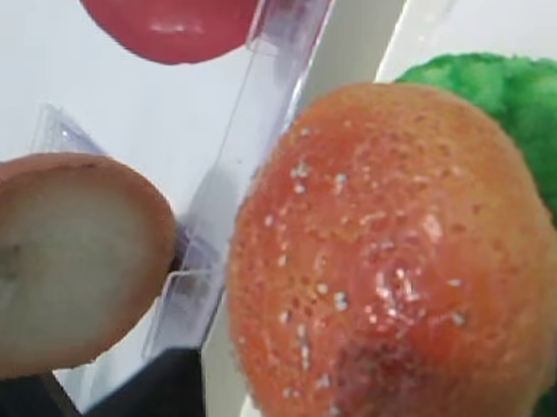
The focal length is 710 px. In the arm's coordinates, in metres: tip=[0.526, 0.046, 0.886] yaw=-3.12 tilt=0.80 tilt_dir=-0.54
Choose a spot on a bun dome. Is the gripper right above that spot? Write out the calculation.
Bun dome: pixel (391, 286)
Going straight down, the gripper lands at: (385, 391)
Offset right in the image ≈ 0.001 m
Offset up in the image ≈ 0.018 m
Image right, in the arm's axes = (cos(yaw), sin(yaw)) = (cos(-3.12), sin(-3.12)) = (-1.000, -0.022)
Image up, in the arm's axes = (-sin(yaw), cos(yaw)) = (0.022, -1.000)
Move = offset right * image right + offset up * image up = 0.001 * (-1.000, -0.022) + 0.018 * (0.022, -1.000) = (-0.001, -0.018) m
Goal = tip + move = (0.526, 0.046) + (-0.001, -0.018) = (0.525, 0.028) m
Length of the move = sqrt((-0.001)^2 + (-0.018)^2) = 0.018 m
Lined up (within 0.02 m)? 0.018 < 0.02, so yes
